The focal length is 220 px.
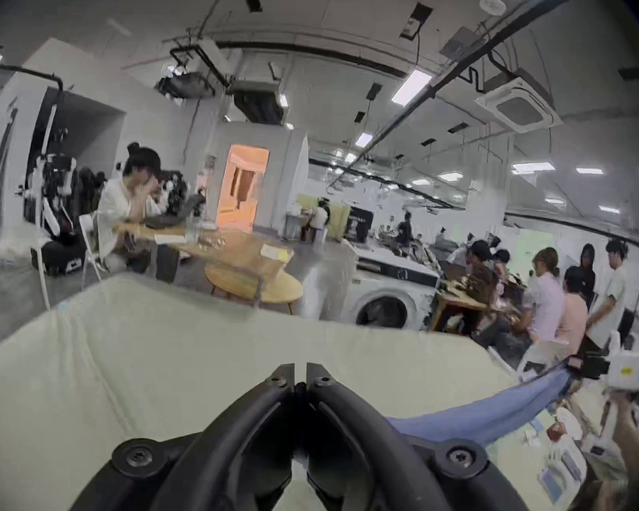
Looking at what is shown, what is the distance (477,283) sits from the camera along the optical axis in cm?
138.5

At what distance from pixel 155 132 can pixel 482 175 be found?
8.498m

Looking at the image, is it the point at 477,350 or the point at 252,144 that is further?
the point at 252,144

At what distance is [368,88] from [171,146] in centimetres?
574.3

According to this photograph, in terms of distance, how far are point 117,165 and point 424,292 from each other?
12.288 ft

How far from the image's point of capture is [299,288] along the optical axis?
1.724 meters

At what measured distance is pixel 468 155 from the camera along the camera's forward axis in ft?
19.029

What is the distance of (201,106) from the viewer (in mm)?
4383

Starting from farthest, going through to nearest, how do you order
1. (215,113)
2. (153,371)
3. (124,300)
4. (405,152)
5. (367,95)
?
(405,152) → (367,95) → (215,113) → (124,300) → (153,371)

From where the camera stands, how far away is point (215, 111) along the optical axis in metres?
4.541

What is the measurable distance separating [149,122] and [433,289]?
18.237 feet

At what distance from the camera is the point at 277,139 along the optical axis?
5422 millimetres

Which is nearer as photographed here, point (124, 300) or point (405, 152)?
point (124, 300)

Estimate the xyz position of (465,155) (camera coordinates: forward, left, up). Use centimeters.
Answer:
(596.5, -485.3, 328.7)

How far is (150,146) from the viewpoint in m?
3.534

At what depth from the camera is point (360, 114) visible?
7153 millimetres

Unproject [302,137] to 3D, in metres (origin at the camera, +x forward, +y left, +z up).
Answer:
(5.543, 0.408, 3.194)

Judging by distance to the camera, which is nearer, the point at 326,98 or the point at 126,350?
the point at 126,350

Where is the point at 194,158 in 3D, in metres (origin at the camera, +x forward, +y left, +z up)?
(4.703, 3.060, 2.491)

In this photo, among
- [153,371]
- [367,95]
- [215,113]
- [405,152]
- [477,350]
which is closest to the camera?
[153,371]

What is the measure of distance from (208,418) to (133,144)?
361.8cm

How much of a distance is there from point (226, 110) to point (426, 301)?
6.392 metres

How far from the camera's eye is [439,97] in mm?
4826
